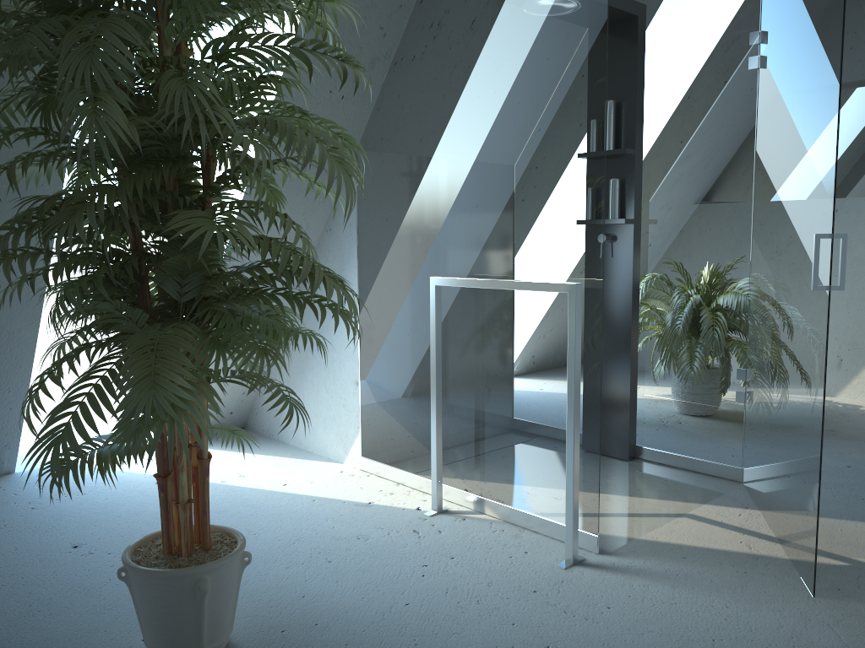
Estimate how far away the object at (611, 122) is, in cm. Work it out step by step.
Endpoints: (610, 99), (609, 150)
Physical size ≈ 22.1 cm
Size in pixels = √((610 - 609)² + (150 - 99)²) = 51 px
Focal length ≈ 750 px
Distance = focal length · physical size / size in pixels = 750 · 22.1 / 51 = 325.0 cm
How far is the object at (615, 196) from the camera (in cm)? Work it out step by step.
Endpoints: (614, 178), (614, 219)
Physical size ≈ 18.0 cm
Size in pixels = 219 - 178 = 41 px
Distance = focal length · physical size / size in pixels = 750 · 18.0 / 41 = 329.3 cm
